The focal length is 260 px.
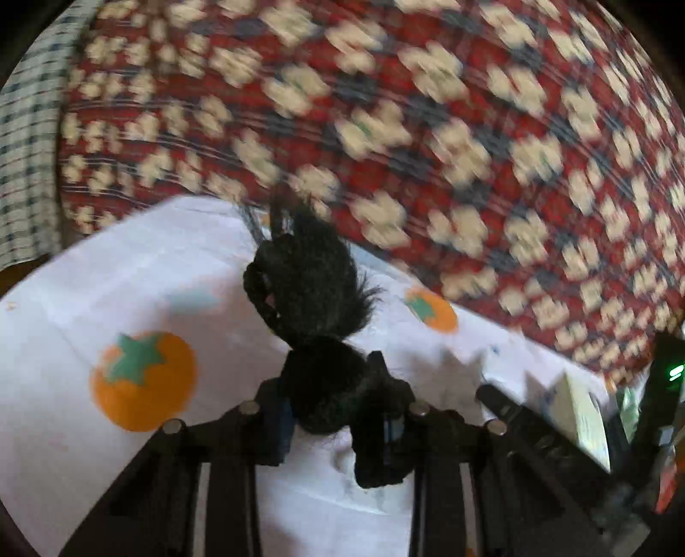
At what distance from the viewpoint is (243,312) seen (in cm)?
22.0

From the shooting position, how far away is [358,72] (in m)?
0.220

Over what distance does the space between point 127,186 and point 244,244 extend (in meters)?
0.363

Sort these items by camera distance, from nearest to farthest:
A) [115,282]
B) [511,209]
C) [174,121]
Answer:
1. [115,282]
2. [511,209]
3. [174,121]

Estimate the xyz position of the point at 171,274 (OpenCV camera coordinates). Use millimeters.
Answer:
(-162, -19, 222)

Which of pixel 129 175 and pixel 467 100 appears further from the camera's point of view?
pixel 129 175

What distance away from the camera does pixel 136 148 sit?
343mm

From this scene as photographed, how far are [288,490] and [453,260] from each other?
32.5cm

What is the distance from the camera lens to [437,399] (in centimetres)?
20.7

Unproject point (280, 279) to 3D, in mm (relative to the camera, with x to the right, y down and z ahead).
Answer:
(-22, -6, 104)

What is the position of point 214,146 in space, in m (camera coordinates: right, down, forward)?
(-0.185, -0.225, 0.325)

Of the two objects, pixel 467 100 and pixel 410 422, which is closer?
pixel 410 422

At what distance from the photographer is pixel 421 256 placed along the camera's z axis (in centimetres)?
34.0

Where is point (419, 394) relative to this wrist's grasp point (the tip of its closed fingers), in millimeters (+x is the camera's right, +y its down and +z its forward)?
(73, 52, 75)

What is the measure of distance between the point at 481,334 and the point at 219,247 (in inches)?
14.45

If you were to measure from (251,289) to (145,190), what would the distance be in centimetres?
47.7

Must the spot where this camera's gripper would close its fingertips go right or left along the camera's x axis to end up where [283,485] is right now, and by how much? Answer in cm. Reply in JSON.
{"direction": "left", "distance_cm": 2.9}

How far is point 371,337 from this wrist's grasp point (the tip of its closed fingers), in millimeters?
124

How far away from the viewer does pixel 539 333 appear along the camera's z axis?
0.370m

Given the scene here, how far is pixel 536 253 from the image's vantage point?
0.286 m

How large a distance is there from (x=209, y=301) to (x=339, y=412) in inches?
6.93

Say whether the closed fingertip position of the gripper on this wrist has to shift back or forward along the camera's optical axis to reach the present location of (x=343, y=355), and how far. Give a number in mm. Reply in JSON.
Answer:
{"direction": "back", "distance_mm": 39}

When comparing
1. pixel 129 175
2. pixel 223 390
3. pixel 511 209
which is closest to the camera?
pixel 223 390

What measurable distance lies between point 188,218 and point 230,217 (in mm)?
65

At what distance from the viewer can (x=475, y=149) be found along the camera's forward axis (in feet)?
0.787

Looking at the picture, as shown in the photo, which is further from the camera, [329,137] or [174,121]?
[174,121]

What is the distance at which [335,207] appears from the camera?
33.1 centimetres
